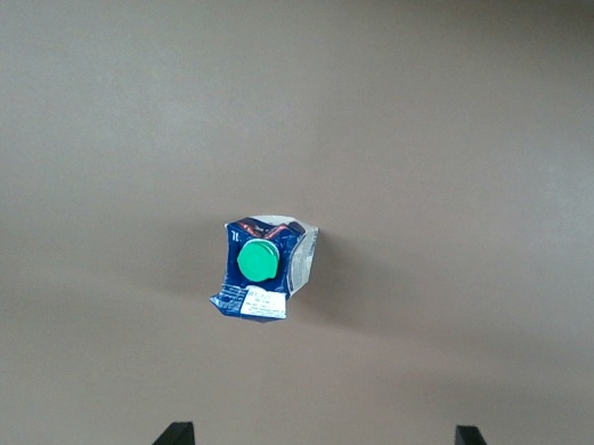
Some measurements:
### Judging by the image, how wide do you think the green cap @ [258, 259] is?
Around 34 mm.

